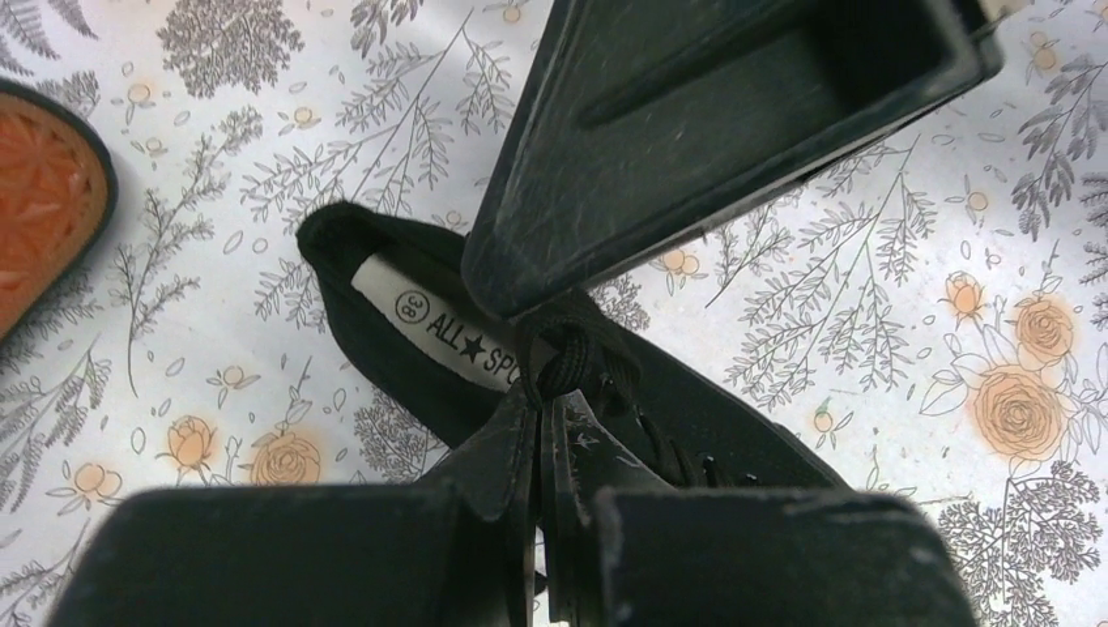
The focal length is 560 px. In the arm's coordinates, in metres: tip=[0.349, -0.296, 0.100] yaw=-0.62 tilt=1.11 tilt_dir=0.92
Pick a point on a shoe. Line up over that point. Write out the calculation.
Shoe: pixel (421, 372)
Going straight down, the gripper lands at: (539, 413)
Gap right in the picture ≈ -0.037 m
Gap up in the picture ≈ 0.008 m
Picture right, in the arm's axes = (cos(yaw), sin(yaw)) = (cos(-0.62), sin(-0.62)) = (0.814, -0.581)
Picture up, in the arm's axes = (-sin(yaw), cos(yaw)) = (0.581, 0.814)
Move = gap right * picture right + gap up * picture up = -0.037 * (0.814, -0.581) + 0.008 * (0.581, 0.814) = (-0.025, 0.028) m
Target = tip + move = (0.349, -0.296) + (-0.025, 0.028) = (0.324, -0.268) m
Length of the move = sqrt((-0.025)^2 + 0.028^2) = 0.038 m
Lined up before the move (within 0.02 m)? 0.038 >= 0.02, so no
